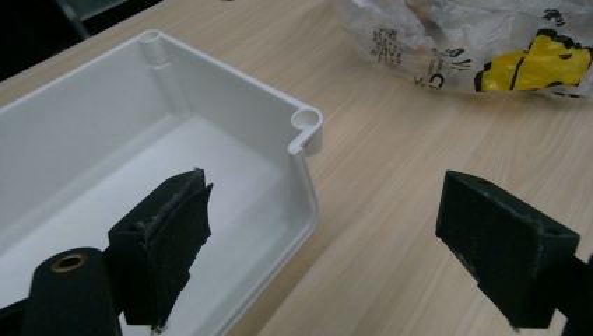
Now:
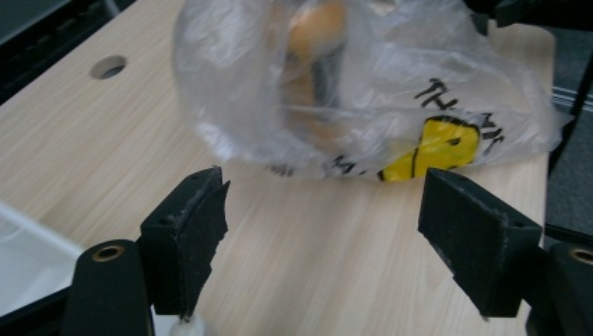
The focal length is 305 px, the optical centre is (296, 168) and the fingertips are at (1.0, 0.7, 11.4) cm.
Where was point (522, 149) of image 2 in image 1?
out of view
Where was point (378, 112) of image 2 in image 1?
[494, 9]
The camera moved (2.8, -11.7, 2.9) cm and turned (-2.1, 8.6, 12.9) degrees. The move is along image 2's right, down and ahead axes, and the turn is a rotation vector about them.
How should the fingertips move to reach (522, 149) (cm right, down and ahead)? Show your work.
In image 1: out of view, so can't triangulate
Estimated depth ≈ 26.1 cm
Right of the camera ≈ 19.6 cm
Down from the camera ≈ -1.7 cm
From the fingertips = (right, down, depth) - fingertips = (19.6, -1.7, 26.1) - (1.0, 0.7, 11.4) = (18.6, -2.4, 14.7) cm
If I closed now, would that point be between the fingertips? no
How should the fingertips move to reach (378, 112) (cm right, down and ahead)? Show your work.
In image 1: (494, 9)
Lens distortion: small
Without the rotation = (494, 9) rotated by (2.1, -8.6, -12.9) degrees = (400, -27)
Shift in y = -27 - 112 = -139 px
Pixels from centre = -27 - 168 = -195 px
Depth = (focal length · move down - pixels from centre · move ahead) / shift = (305 · (-11.7) - (-195) · 2.9) / (-139) = (-3568.5 - (-565.5)) / (-139) = -3003 / (-139) = 21.6 cm
Right of the camera = (x - centre x) · depth / focal length = (378 - 296) · 21.6 / 305 = 5.8 cm
Down from the camera = (y - centre y) · depth / focal length = (112 - 168) · 21.6 / 305 = -4.0 cm
From the fingertips = (right, down, depth) - fingertips = (5.8, -4.0, 21.6) - (1.0, 0.7, 11.4) = (4.8, -4.7, 10.2) cm
If I closed now, would that point be between the fingertips? no
